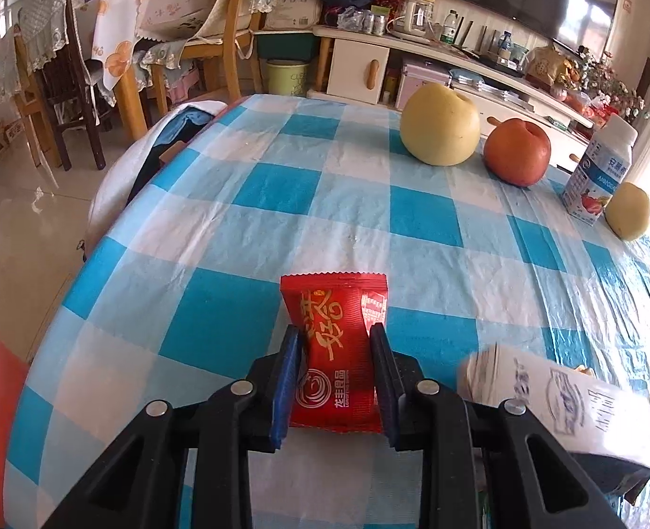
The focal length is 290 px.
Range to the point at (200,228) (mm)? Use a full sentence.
The camera sees the point at (200,228) at a depth of 179 millimeters.
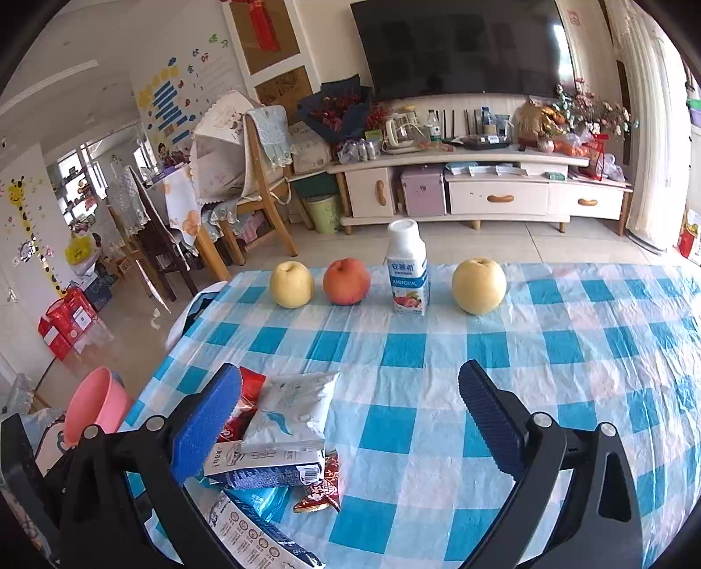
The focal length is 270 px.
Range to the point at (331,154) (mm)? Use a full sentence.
The camera sees the point at (331,154) at a depth of 1479 millimeters.
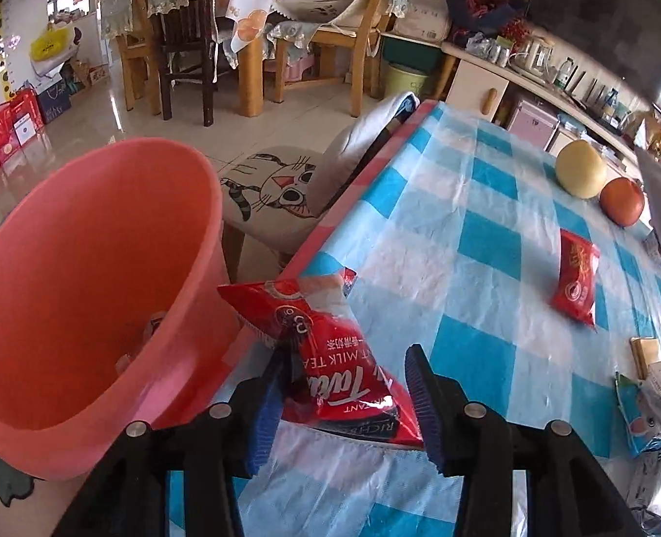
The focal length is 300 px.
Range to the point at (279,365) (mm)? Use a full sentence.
The camera sees the point at (279,365) at a depth of 98 millimeters.
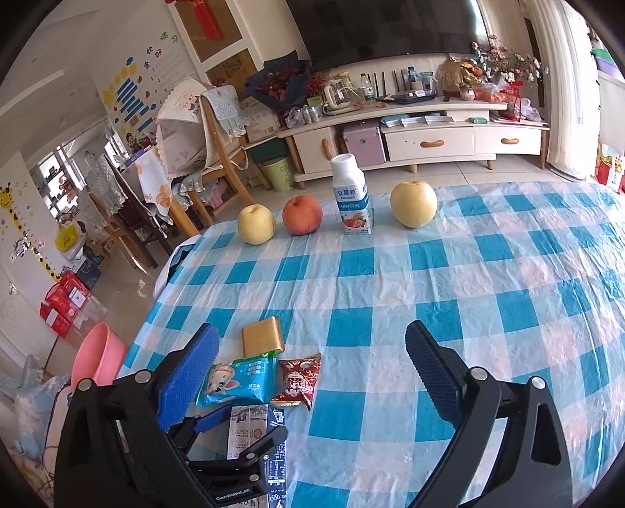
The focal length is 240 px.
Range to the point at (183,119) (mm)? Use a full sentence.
The camera sees the point at (183,119) at a depth of 1080 millimeters.
